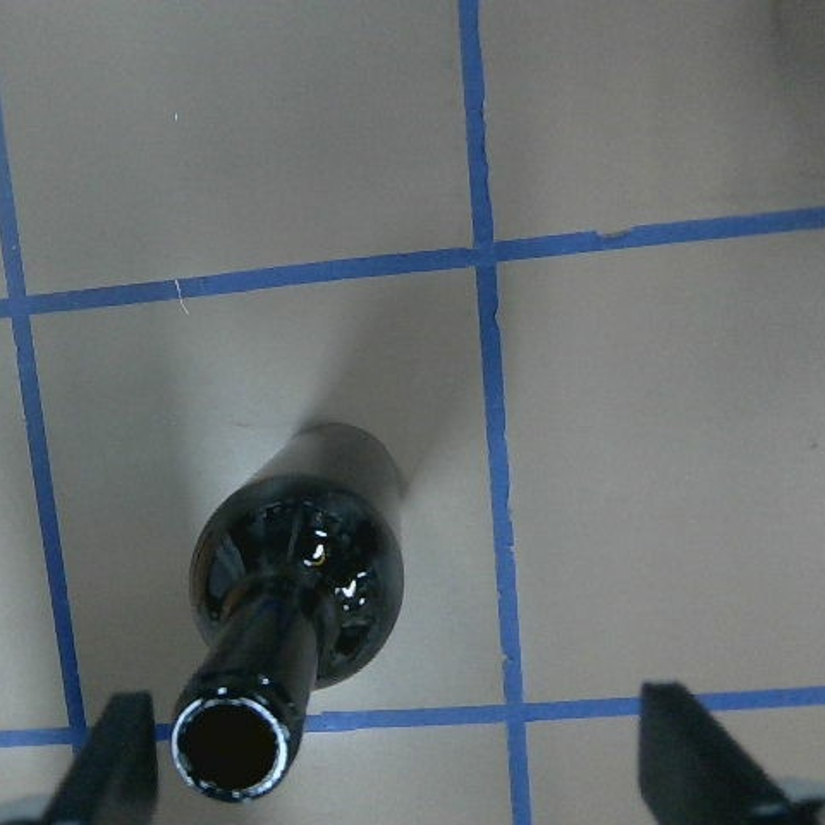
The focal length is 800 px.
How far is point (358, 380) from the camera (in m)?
0.410
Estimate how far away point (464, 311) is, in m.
0.400
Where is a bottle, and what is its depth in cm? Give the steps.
Position in the image: (296, 566)
Edge pixels: (194, 602), (392, 625)
Size in pixels = sqrt((392 - 194)^2 + (625 - 602)^2) = 199 px
Physical size: about 6.5 cm
Distance = focal length * physical size / size in pixels = 800 * 6.5 / 199 = 26.1 cm
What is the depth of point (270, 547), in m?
0.249
